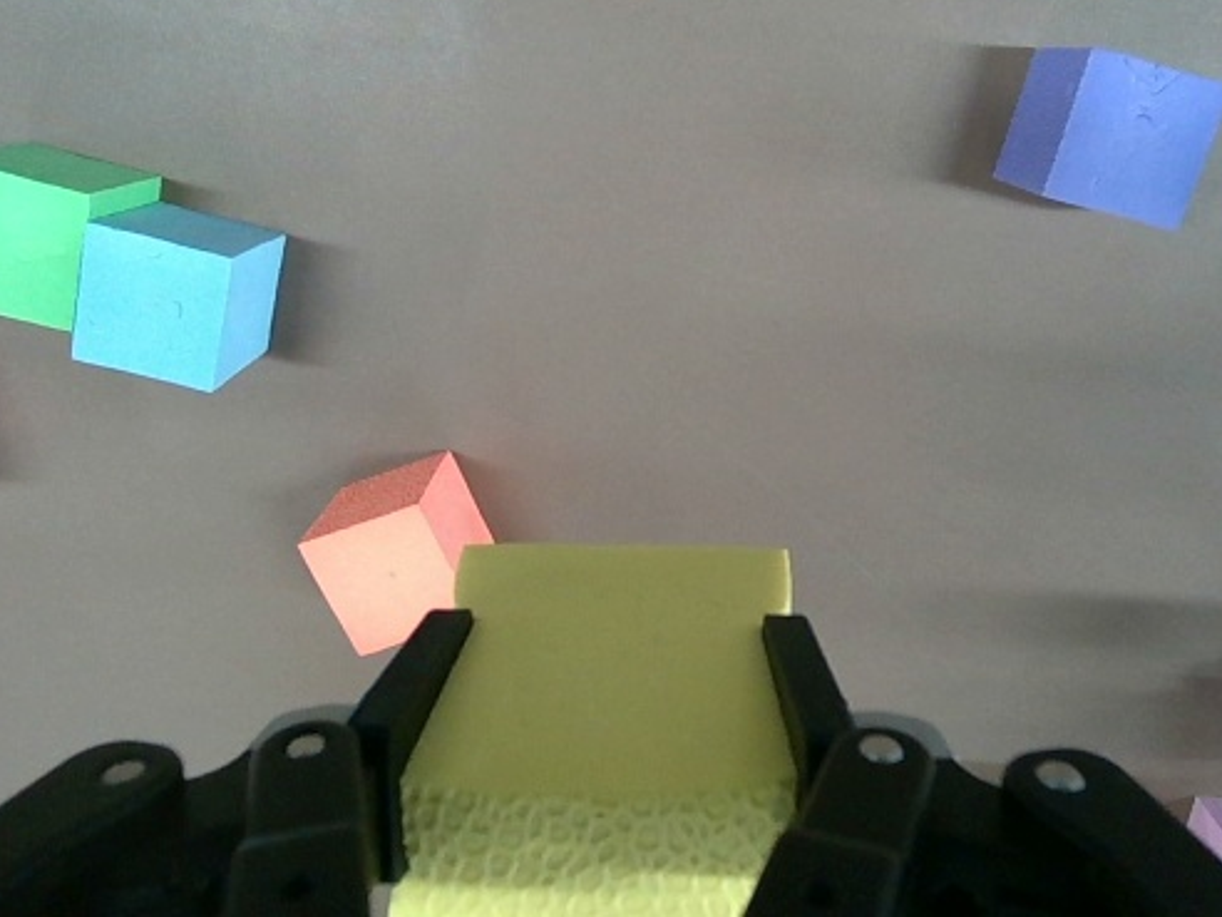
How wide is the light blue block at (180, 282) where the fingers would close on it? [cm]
7.9
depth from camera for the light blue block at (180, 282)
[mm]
388
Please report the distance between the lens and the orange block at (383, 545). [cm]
42.3
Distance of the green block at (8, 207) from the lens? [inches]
15.0
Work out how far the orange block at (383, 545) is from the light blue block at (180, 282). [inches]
5.5
